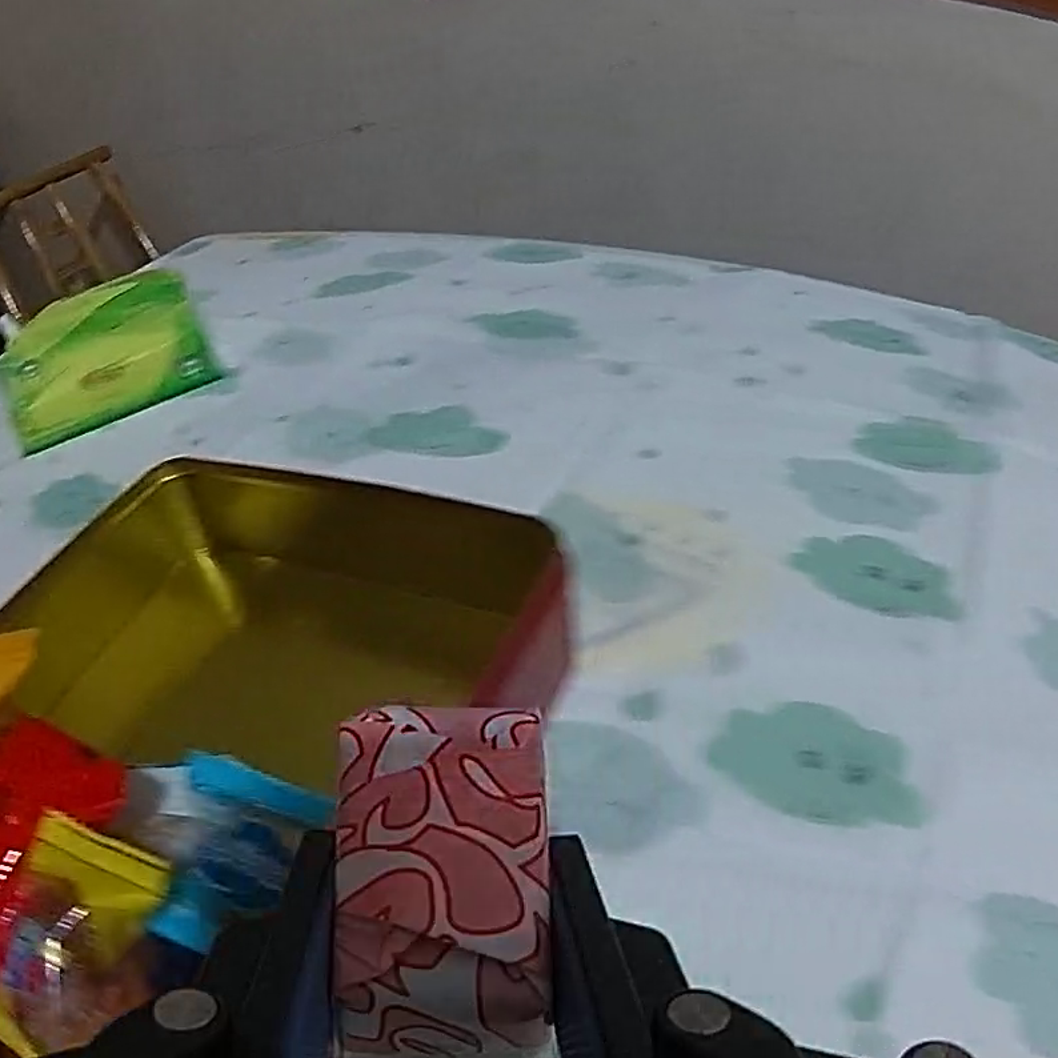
In real life, the one that is shorter in length out of the green tissue pack and the red packet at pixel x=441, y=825 is the red packet.
Measured along the camera's axes, the move that sends the green tissue pack at pixel x=116, y=351 to where the red packet at pixel x=441, y=825 is comes to 19 cm to the right, 20 cm down and 33 cm back.
